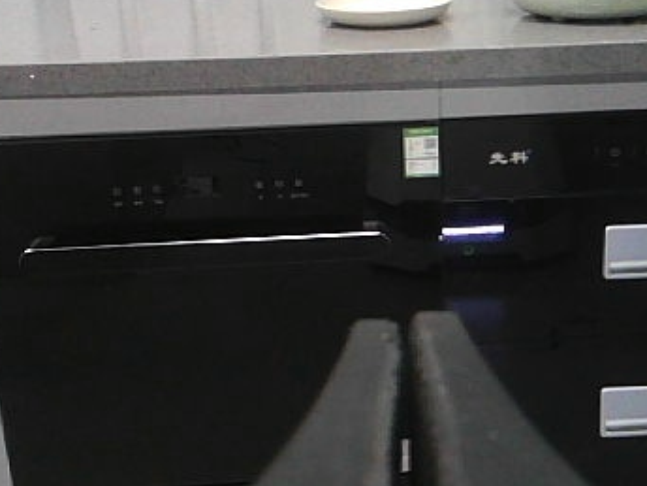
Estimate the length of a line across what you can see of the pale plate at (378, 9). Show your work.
Actual span ≈ 17.6 cm
Edge pixels: (318, 9), (446, 9)
Span in pixels = 446 - 318 = 128 px
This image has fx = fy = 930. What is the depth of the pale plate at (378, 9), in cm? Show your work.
Distance = focal length × actual span / span in pixels = 930 × 17.6 / 128 = 127.9 cm
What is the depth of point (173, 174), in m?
1.157
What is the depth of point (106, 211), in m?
1.164
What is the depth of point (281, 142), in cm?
115.4
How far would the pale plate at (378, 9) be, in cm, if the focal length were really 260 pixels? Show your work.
Distance = focal length × actual span / span in pixels = 260 × 17.6 / 128 = 35.8 cm
